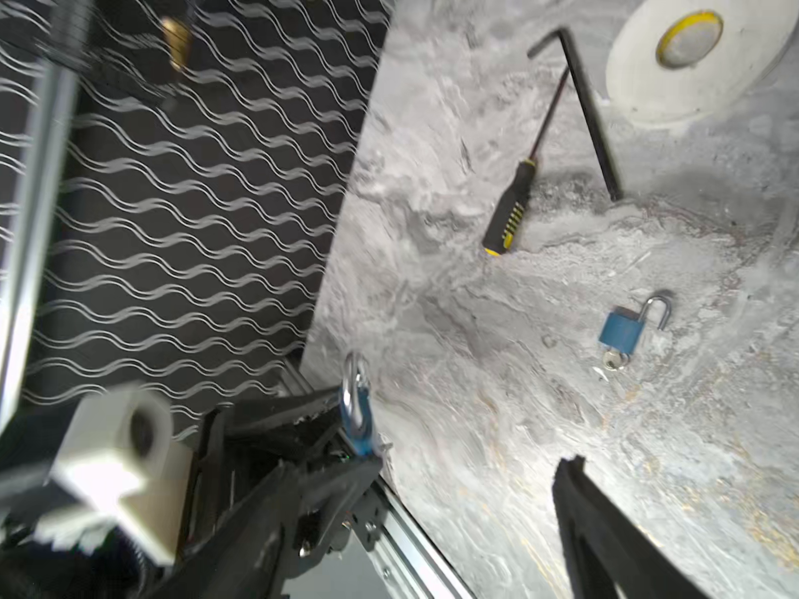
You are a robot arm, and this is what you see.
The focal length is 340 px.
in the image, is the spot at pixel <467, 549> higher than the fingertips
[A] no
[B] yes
A

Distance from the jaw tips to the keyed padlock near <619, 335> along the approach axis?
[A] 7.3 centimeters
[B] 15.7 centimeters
B

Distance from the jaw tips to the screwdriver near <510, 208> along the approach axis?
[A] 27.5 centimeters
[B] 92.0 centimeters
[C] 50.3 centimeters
A

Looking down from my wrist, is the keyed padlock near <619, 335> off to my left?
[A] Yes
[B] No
B

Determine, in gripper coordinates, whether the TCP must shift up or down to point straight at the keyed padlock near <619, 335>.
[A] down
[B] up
A

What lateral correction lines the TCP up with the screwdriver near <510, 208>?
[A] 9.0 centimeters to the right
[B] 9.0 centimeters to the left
A

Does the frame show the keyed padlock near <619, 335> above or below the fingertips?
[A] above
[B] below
A

